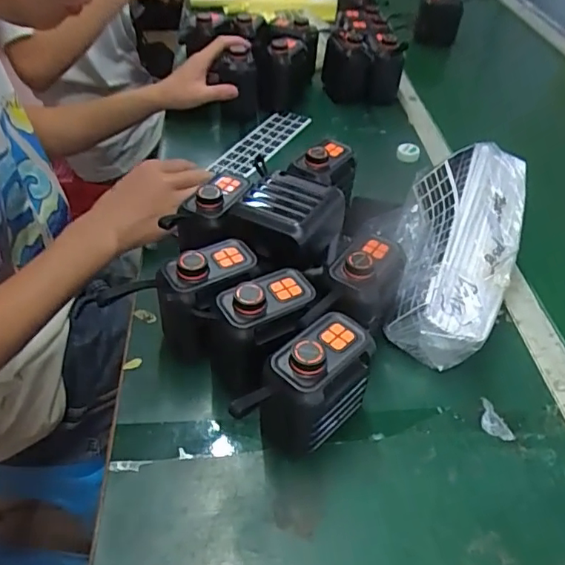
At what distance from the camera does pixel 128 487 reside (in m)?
0.405

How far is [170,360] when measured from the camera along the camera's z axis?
1.599 feet

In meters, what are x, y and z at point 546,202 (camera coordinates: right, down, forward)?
(0.620, -0.187, 1.238)

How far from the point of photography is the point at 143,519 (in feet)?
1.270

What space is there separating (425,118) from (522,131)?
0.431 m

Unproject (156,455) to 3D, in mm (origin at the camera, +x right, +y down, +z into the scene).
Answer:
(-102, 139, 424)

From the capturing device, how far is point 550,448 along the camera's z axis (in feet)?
1.474

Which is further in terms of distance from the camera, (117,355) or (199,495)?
(117,355)

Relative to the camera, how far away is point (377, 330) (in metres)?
0.513

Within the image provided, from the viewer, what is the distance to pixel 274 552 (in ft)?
1.236

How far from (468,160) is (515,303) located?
223 mm

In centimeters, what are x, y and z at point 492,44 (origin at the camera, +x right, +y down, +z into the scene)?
(44.6, -50.6, 111.8)

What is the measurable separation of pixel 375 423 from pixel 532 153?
104.3 centimetres

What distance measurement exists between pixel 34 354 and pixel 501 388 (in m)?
0.519

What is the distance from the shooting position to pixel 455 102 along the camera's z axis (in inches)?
46.15

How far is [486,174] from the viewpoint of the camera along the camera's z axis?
67.0 cm

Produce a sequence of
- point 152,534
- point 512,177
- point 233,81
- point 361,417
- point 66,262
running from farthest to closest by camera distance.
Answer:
point 233,81 > point 512,177 > point 66,262 > point 361,417 > point 152,534

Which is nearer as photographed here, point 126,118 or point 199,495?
point 199,495

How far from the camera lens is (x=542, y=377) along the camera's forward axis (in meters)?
0.504

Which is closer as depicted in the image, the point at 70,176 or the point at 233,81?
the point at 233,81

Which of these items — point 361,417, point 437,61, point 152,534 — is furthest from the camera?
point 437,61

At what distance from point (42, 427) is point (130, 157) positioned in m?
0.641

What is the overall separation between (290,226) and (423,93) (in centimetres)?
81.8
